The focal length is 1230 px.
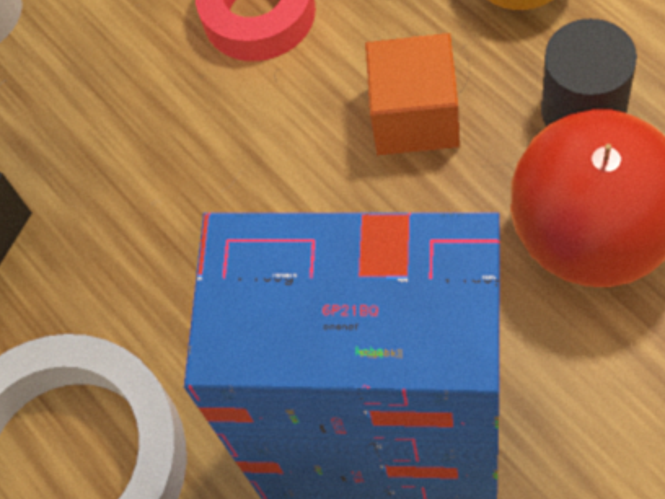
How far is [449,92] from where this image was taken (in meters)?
0.563

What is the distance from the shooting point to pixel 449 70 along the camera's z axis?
1.864 ft

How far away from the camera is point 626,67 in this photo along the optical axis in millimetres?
551

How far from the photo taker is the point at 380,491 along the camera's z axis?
1.586 feet

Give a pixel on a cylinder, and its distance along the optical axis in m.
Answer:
(587, 69), 0.553 m

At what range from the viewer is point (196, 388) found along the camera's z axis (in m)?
0.378
